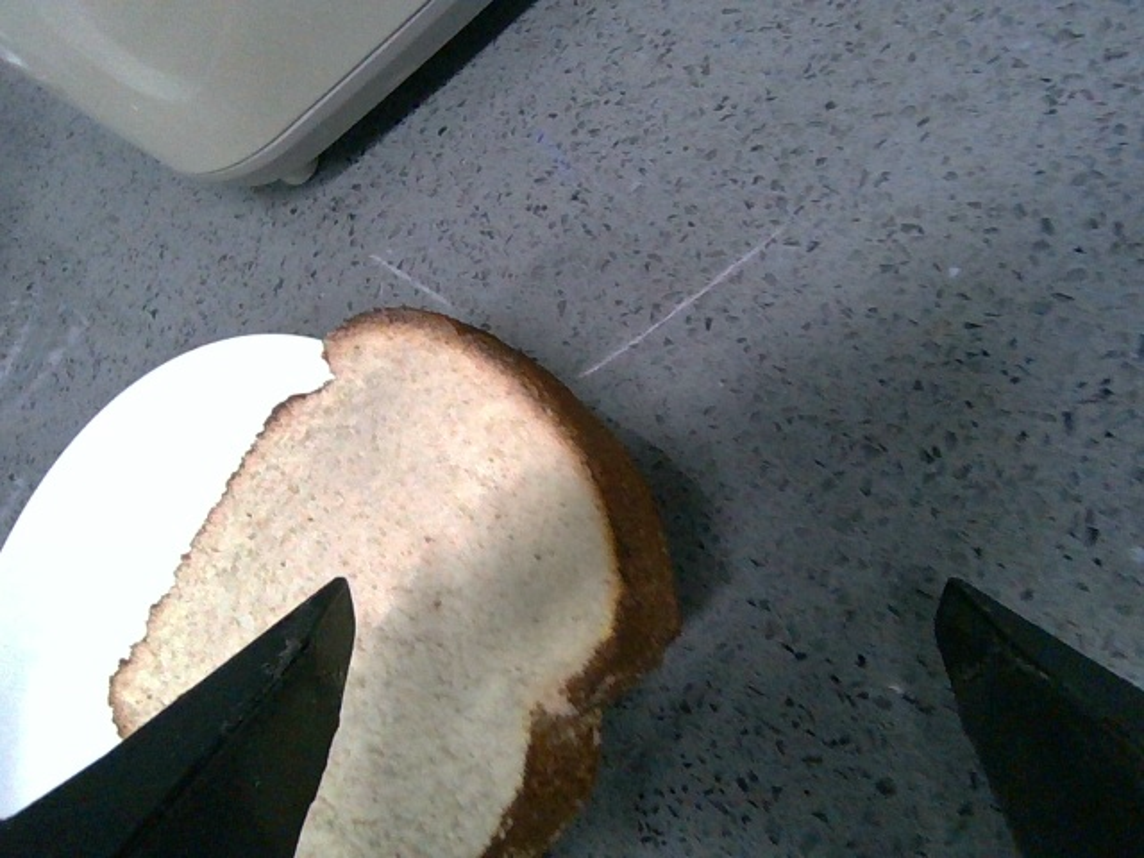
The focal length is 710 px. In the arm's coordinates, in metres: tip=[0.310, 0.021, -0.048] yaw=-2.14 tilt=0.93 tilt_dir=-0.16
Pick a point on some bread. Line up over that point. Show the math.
Bread: pixel (413, 592)
Going straight down, the gripper lands at: (628, 597)
Error right in the image ≈ -0.041 m
Error up in the image ≈ 0.002 m
Image right, in the arm's axes = (cos(yaw), sin(yaw)) = (cos(-2.14), sin(-2.14)) = (-0.539, -0.842)
Image up, in the arm's axes = (-sin(yaw), cos(yaw)) = (0.842, -0.539)
Move = error right * image right + error up * image up = -0.041 * (-0.539, -0.842) + 0.002 * (0.842, -0.539) = (0.024, 0.033) m
Target = tip + move = (0.310, 0.021) + (0.024, 0.033) = (0.334, 0.054) m
Length of the move = sqrt(0.024^2 + 0.033^2) = 0.041 m
Lined up already (within 0.02 m)? 0.041 >= 0.02, so no
